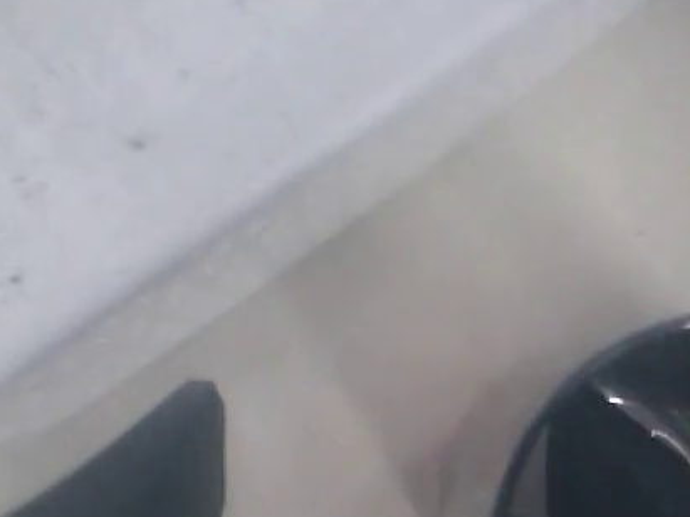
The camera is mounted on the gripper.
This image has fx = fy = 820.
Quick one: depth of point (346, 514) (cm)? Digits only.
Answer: 18.7
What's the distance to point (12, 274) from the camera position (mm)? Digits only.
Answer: 193
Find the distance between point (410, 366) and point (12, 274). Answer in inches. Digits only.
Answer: 3.7
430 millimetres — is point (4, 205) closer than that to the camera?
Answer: Yes.
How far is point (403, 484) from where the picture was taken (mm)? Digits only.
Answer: 188
